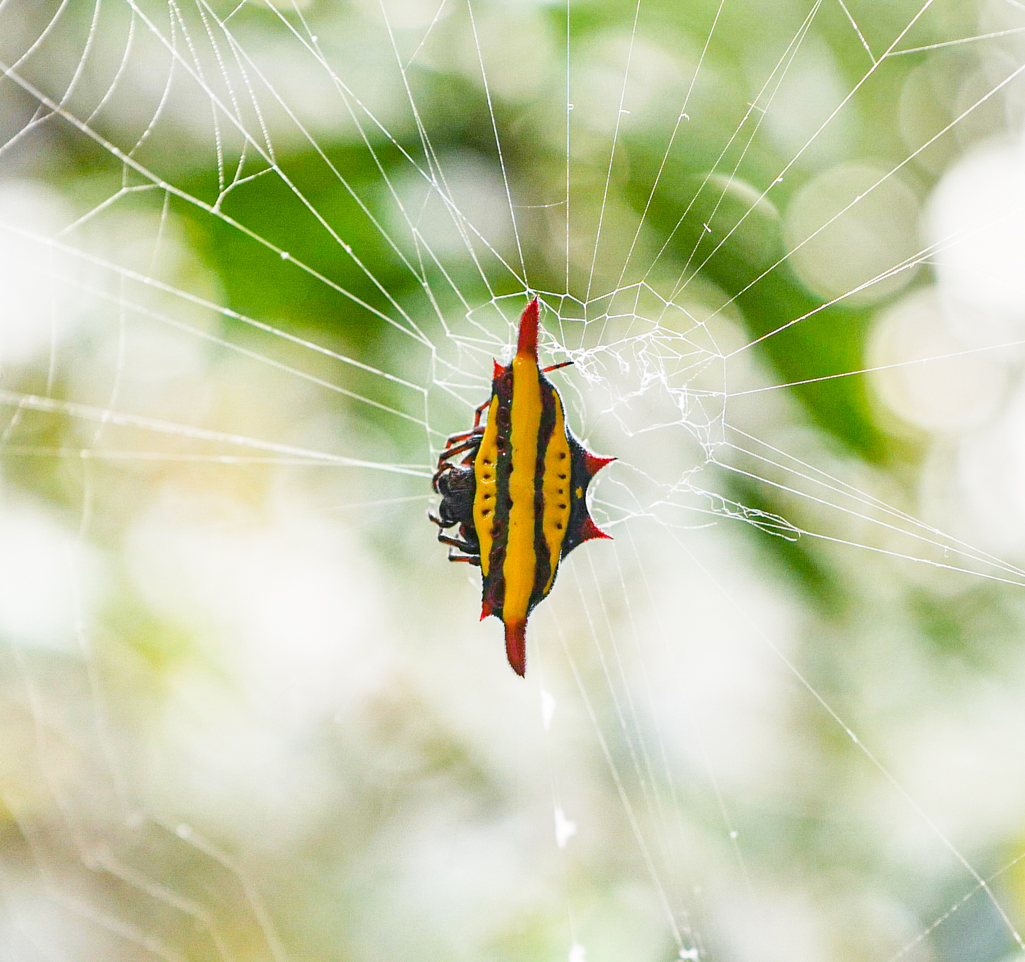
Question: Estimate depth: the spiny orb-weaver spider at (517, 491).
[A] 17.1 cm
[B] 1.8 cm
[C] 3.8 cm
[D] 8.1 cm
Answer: [C]

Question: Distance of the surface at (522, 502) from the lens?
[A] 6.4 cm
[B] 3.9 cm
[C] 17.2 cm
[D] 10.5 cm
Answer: [B]

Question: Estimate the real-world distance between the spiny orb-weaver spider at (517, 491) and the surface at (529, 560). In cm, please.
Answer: 0.3 cm

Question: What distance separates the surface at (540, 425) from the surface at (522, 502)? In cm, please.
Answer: 0.3 cm

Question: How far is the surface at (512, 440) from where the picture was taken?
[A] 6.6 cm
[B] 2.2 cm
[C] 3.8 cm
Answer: [C]

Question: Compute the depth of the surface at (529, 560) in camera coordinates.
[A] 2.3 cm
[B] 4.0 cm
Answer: [B]

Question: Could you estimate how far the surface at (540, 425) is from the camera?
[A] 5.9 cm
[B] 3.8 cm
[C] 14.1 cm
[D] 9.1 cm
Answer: [B]

